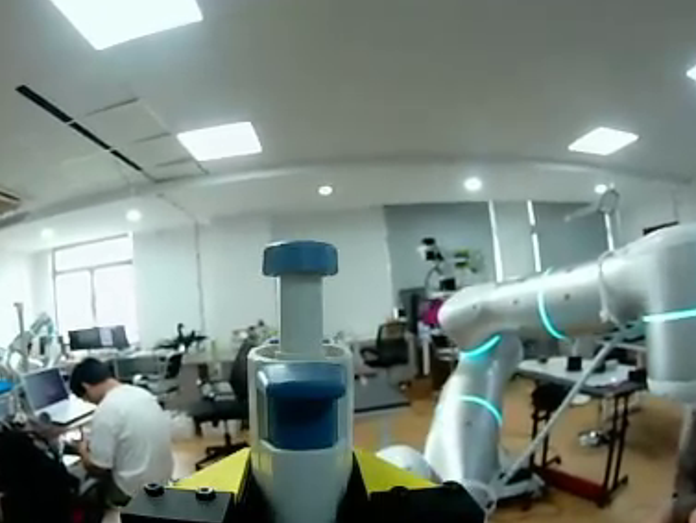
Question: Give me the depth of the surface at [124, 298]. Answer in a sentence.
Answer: Seen from the camera, the surface at [124, 298] lies at a depth of 194.2 inches.

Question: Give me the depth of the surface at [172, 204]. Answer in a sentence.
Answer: Seen from the camera, the surface at [172, 204] lies at a depth of 164.2 inches.

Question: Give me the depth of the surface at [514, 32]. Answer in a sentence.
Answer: Seen from the camera, the surface at [514, 32] lies at a depth of 73.3 inches.

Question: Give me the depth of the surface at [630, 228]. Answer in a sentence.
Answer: Seen from the camera, the surface at [630, 228] lies at a depth of 197.9 inches.

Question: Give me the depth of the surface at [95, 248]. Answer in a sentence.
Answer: Seen from the camera, the surface at [95, 248] lies at a depth of 196.5 inches.

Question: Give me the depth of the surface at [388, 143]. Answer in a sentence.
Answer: Seen from the camera, the surface at [388, 143] lies at a depth of 141.1 inches.

